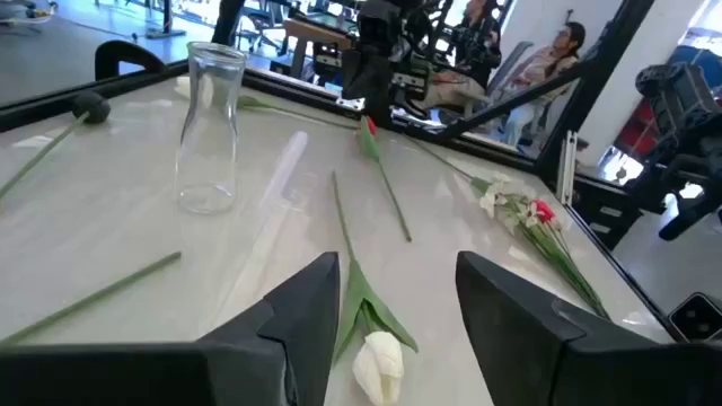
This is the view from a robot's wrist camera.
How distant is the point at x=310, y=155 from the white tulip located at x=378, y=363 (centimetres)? about 35.7 cm
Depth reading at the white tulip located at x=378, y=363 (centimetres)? about 20.7 cm
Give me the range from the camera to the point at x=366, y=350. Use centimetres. about 21.6 cm
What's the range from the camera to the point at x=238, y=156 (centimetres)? about 44.6 cm
